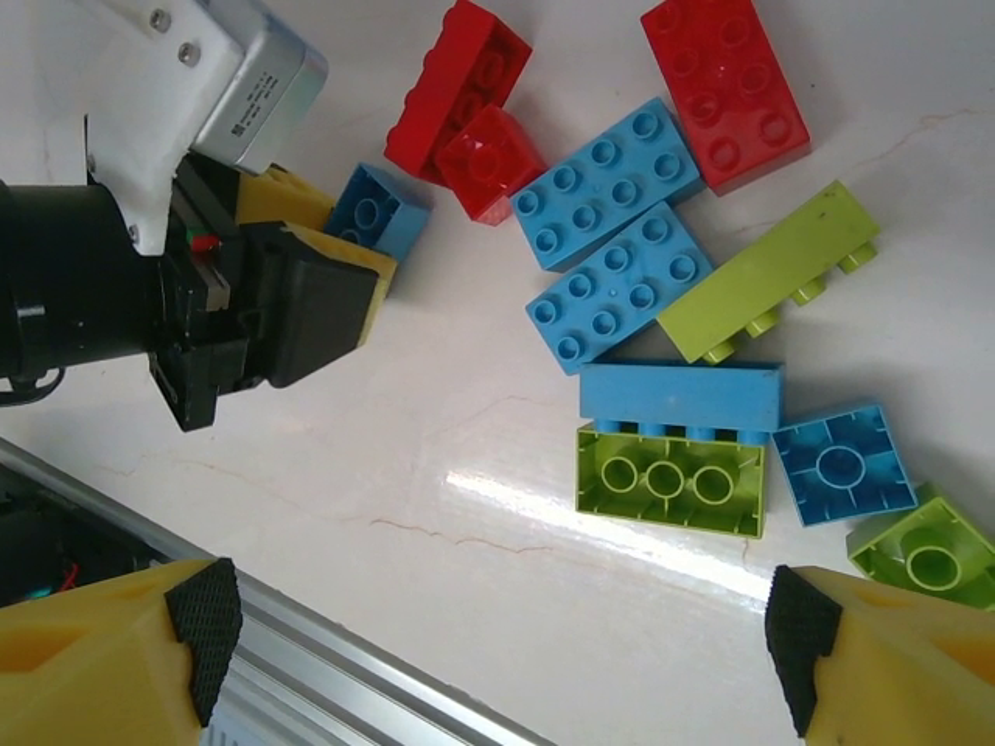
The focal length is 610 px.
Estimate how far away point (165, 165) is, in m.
0.172
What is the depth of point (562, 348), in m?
0.225
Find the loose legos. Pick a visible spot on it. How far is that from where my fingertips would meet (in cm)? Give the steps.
Where the fingertips would meet: pixel (503, 591), depth ≈ 9.4 cm
Loose legos: pixel (622, 303), depth ≈ 21.4 cm
Forward = object depth − fingertip depth = 21.4 − 9.4 = 12.0 cm
Right of the fingertips ≈ 4.3 cm
Down from the fingertips ≈ -5.8 cm
Straight-line distance = √(forward² + right² + down²) = √(12.0² + 4.3² + (-5.8)²) = 14.0 cm
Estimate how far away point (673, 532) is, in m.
0.231
